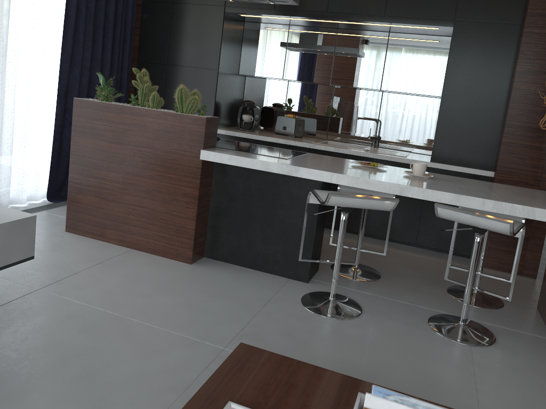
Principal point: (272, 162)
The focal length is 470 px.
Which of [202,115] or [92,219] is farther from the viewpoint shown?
[92,219]

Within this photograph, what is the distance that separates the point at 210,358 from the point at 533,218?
169cm

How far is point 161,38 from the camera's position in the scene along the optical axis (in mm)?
4706

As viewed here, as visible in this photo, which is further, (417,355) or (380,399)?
(417,355)

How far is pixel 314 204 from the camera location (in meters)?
2.93

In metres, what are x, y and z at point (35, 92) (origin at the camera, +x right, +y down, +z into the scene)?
(-1.95, -0.58, 3.87)

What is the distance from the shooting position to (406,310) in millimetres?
2772

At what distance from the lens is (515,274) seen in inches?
102

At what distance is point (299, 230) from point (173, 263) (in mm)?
842

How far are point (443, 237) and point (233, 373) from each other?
304cm

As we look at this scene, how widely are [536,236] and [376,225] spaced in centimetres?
123

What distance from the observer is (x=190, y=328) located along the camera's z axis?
7.41 ft

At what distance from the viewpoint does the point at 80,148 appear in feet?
10.8

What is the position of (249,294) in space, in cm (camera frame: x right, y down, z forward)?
(-13, 76, 272)

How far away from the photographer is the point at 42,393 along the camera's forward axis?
5.52 ft

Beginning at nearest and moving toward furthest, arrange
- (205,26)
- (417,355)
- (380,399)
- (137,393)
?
(380,399)
(137,393)
(417,355)
(205,26)

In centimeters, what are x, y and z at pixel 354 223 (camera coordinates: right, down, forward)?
(73, 55, 422)

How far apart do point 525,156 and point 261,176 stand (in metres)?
2.08

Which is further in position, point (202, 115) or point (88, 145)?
point (88, 145)

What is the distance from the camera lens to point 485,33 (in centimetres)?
372

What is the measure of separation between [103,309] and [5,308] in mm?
440

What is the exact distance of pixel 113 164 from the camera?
10.5ft

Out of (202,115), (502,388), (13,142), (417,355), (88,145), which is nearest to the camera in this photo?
(502,388)
